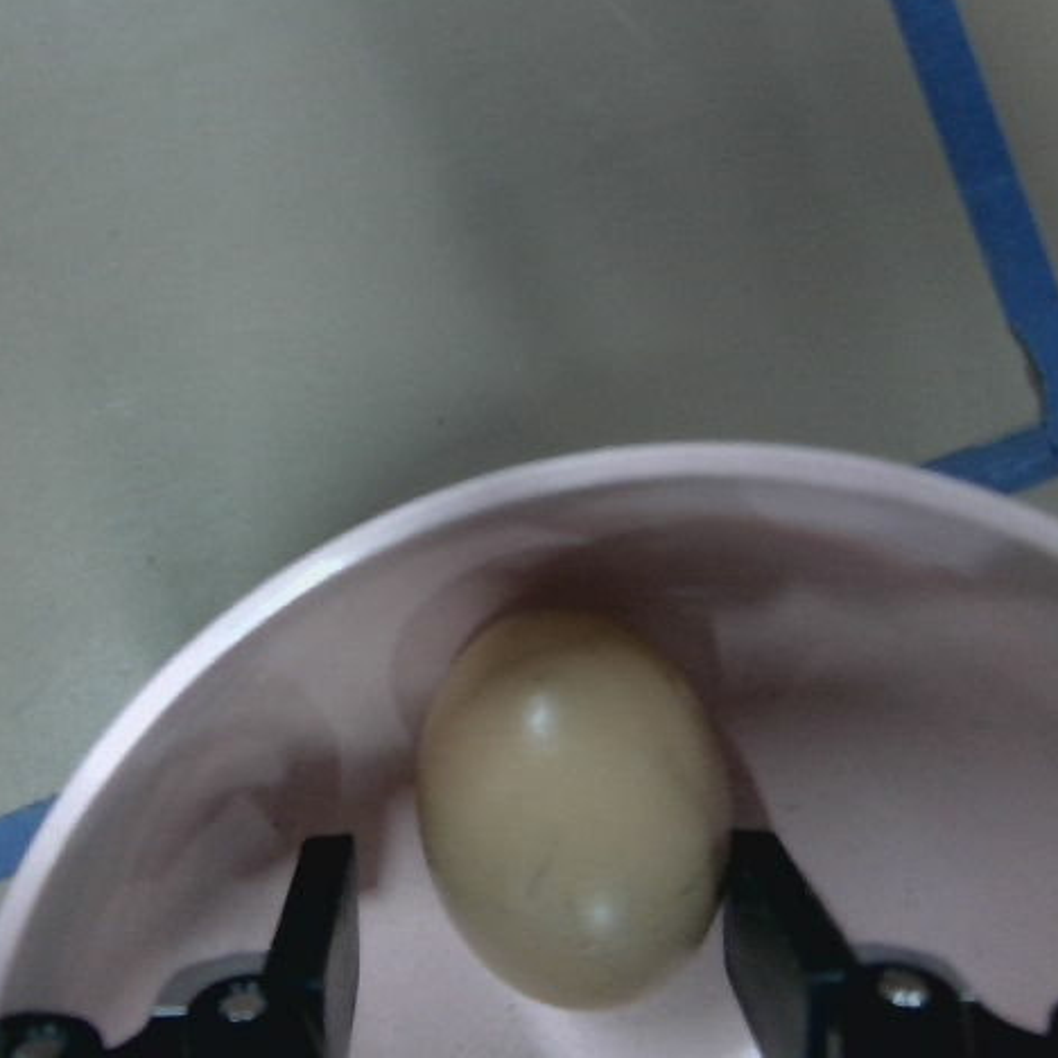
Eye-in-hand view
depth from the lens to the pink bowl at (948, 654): 16.0 cm
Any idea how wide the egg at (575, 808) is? 4.5 cm
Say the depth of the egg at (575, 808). 14.0 cm
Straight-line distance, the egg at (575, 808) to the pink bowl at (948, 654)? 6.5 cm
